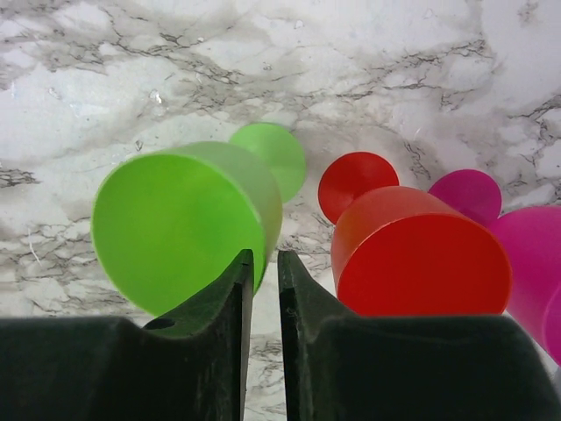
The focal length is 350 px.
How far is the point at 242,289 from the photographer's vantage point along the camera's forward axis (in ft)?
0.330

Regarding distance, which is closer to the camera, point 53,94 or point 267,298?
point 53,94

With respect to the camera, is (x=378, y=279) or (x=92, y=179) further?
(x=92, y=179)

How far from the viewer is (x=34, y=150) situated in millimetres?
303

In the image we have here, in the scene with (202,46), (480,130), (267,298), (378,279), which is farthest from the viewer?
(267,298)

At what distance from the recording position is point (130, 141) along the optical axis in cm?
30.1

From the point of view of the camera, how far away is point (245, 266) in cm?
12.0

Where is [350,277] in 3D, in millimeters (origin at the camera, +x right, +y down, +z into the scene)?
(32, 31, 162)

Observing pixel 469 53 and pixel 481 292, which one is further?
pixel 469 53

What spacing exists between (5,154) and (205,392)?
13.71 inches

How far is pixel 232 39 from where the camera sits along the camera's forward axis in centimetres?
27.6

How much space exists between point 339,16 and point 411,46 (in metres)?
0.064

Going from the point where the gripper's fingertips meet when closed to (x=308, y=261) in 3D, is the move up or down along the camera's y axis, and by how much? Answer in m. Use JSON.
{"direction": "down", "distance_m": 0.031}

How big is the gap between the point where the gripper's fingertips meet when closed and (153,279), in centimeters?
6.6

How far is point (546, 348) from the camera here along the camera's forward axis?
17.6 centimetres

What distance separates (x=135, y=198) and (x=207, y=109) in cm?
15.3

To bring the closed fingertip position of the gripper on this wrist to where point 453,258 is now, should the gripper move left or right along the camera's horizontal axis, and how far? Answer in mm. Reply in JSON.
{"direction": "right", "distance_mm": 88}

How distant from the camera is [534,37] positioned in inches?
10.86

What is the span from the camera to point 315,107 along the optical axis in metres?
0.293

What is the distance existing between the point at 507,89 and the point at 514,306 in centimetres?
19.4

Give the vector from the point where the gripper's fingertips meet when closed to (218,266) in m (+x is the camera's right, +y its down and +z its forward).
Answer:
(-0.029, 0.013, 0.048)

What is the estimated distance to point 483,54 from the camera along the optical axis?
0.280 m

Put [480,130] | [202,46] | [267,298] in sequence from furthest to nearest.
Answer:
[267,298] > [480,130] > [202,46]

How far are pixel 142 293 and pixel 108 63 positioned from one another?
0.692 feet

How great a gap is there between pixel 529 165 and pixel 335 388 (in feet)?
1.173

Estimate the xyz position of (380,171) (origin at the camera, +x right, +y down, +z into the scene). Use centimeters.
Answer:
(8.8, -3.6, 30.8)

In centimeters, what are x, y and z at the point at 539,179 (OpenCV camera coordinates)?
(23.7, -3.0, 31.4)
